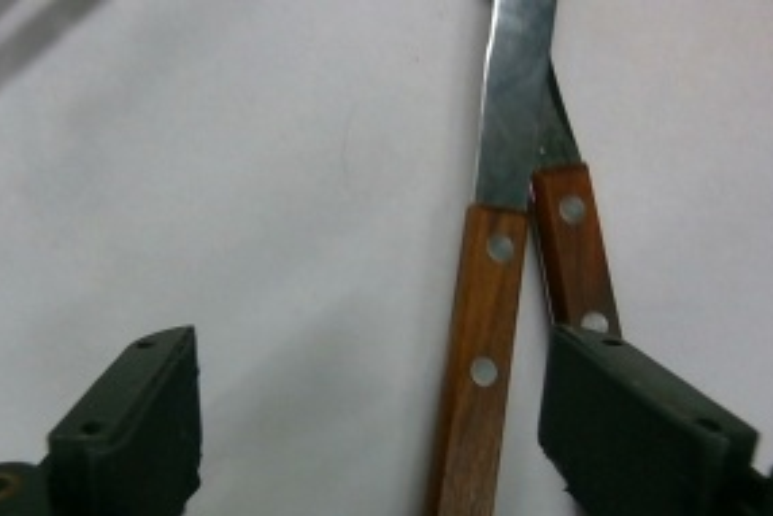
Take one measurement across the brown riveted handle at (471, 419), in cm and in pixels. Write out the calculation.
True span ≈ 1.5 cm
Opposite edges: (437, 415), (502, 424)
Span in the image = √((502 - 437)² + (424 - 415)²) = 66 px
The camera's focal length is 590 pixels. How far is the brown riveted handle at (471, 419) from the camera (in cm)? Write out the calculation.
Depth = focal length · true span / span in the image = 590 · 1.5 / 66 = 13.4 cm
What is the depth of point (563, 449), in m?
0.094
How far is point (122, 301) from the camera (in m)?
0.139
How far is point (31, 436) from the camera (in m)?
0.139
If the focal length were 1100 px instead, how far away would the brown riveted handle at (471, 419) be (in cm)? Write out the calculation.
Depth = focal length · true span / span in the image = 1100 · 1.5 / 66 = 25.0 cm
